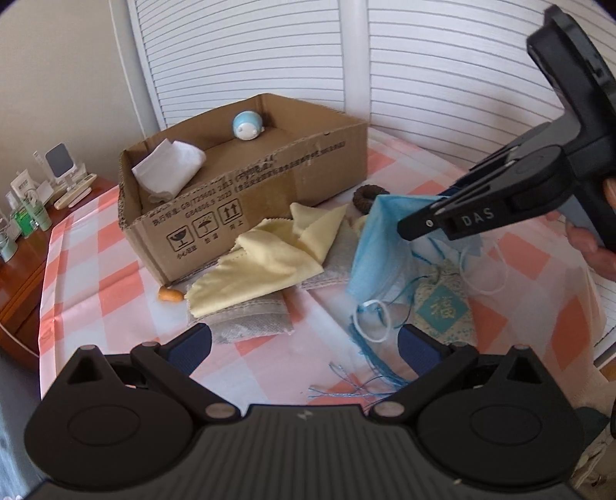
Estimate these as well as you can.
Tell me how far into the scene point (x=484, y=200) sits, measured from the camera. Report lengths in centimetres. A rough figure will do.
12 cm

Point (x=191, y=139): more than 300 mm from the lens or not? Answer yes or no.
yes

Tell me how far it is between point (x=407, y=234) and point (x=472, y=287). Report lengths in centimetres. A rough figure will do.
7 cm

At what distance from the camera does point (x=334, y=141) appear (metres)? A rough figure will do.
0.26 m

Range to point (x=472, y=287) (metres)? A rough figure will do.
0.21 m

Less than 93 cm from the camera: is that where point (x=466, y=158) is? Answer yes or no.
yes

